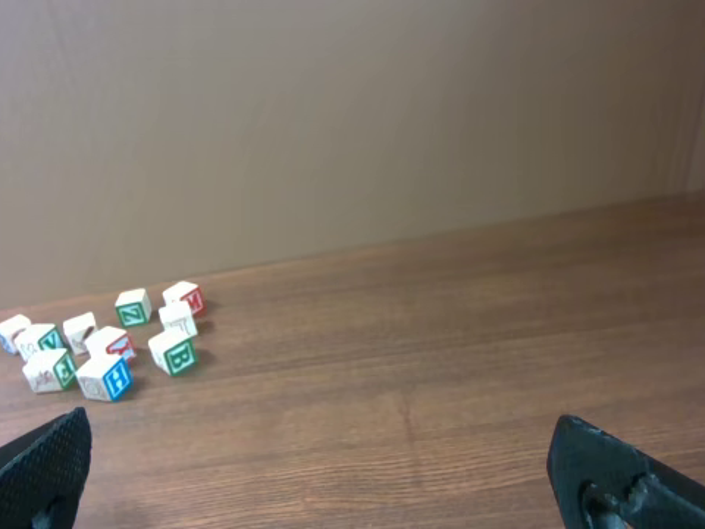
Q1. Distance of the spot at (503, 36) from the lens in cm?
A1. 56.4

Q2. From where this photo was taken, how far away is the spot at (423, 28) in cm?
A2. 54.9

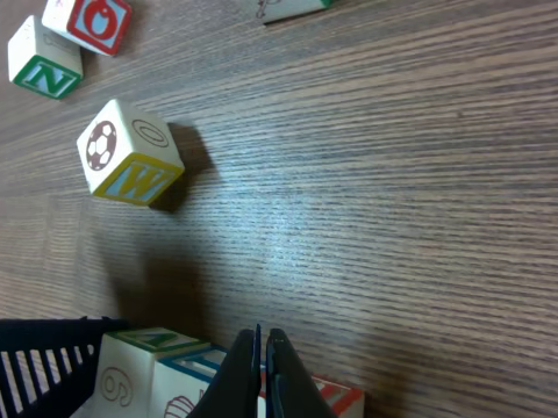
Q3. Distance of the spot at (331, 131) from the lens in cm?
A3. 13.2

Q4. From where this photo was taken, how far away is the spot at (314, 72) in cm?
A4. 13.9

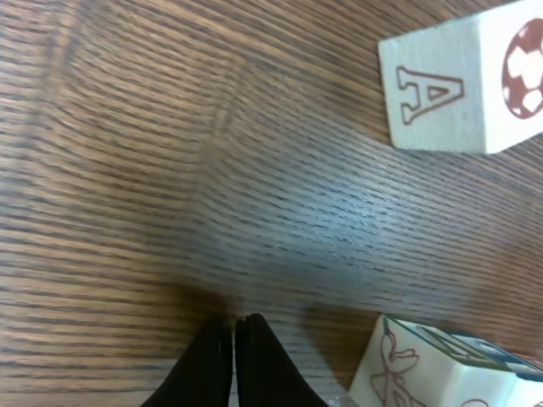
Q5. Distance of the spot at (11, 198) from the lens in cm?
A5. 6.9

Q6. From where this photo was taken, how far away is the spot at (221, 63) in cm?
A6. 8.5

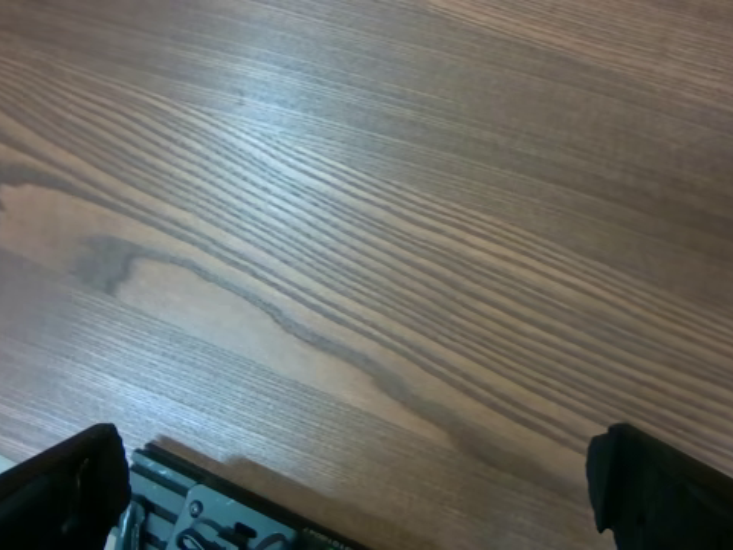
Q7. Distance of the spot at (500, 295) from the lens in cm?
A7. 32.6

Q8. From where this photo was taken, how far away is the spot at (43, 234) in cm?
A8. 37.5

